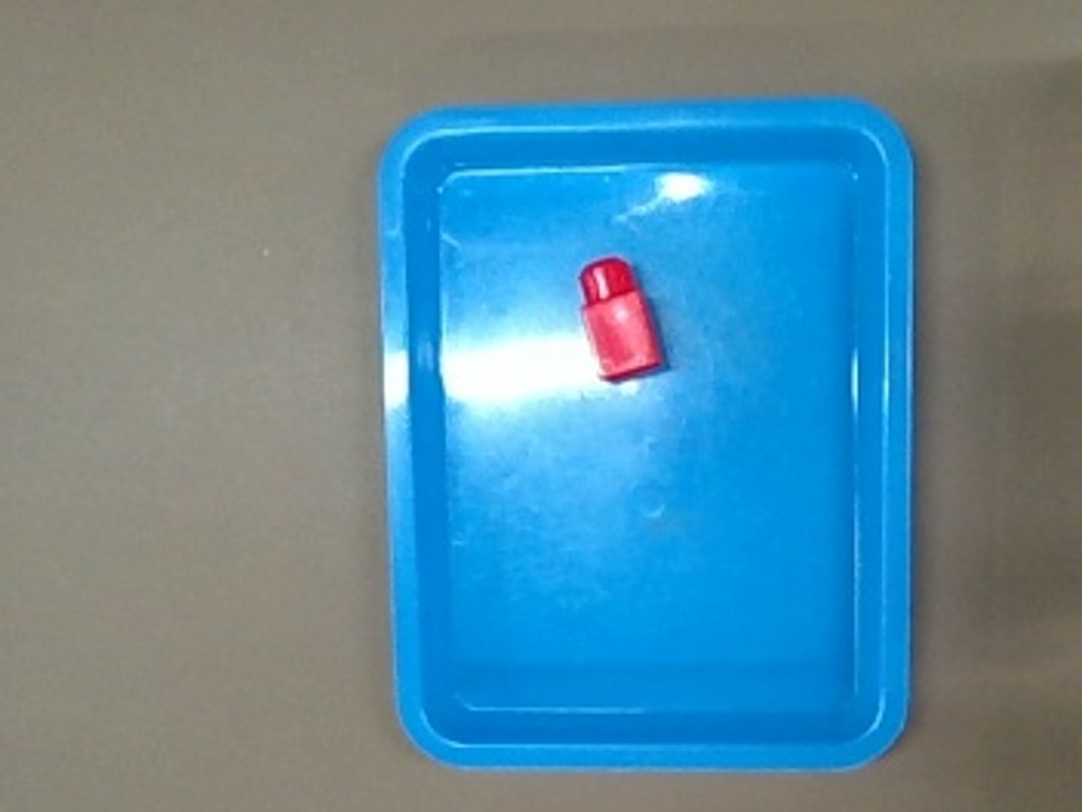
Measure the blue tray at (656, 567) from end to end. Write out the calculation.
Physical span: about 33.1 cm
Opposite edges: (645, 106), (645, 767)
Span in pixels = 767 - 106 = 661 px
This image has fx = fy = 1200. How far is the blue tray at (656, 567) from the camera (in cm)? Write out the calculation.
Depth = focal length * physical span / span in pixels = 1200 * 33.1 / 661 = 60.1 cm
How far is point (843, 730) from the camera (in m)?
0.62
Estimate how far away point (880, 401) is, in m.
0.60
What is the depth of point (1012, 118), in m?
0.60
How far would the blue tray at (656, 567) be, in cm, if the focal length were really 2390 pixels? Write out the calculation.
Depth = focal length * physical span / span in pixels = 2390 * 33.1 / 661 = 119.7 cm
